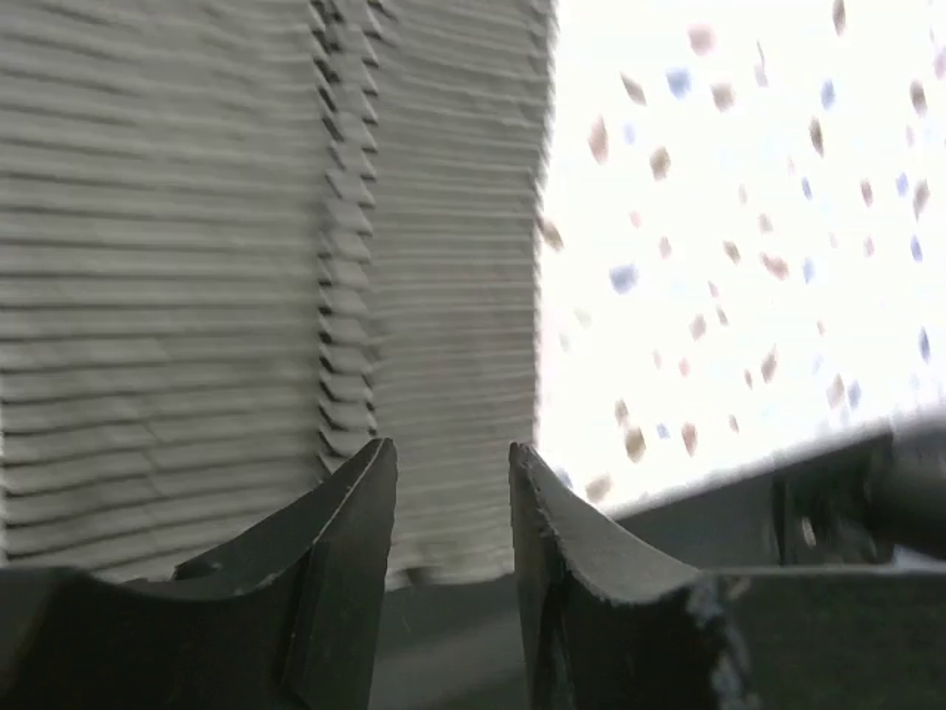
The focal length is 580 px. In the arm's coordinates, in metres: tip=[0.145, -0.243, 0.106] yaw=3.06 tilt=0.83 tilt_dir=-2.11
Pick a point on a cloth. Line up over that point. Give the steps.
Cloth: pixel (741, 244)
Spot straight below the gripper: (355, 394)
Offset right in the picture ~ 0.221 m
Offset up in the picture ~ 0.069 m
Picture right, in the arm's axes = (cos(yaw), sin(yaw)) = (cos(3.06), sin(3.06)) = (-0.997, 0.082)
Picture up, in the arm's axes = (-sin(yaw), cos(yaw)) = (-0.082, -0.997)
Move = offset right * picture right + offset up * picture up = 0.221 * (-0.997, 0.082) + 0.069 * (-0.082, -0.997) = (-0.226, -0.051) m
Goal = tip + move = (0.145, -0.243) + (-0.226, -0.051) = (-0.081, -0.294) m
Length of the move = sqrt((-0.226)**2 + (-0.051)**2) = 0.232 m
Lined up to begin with (within 0.02 m)? 0.232 >= 0.02, so no
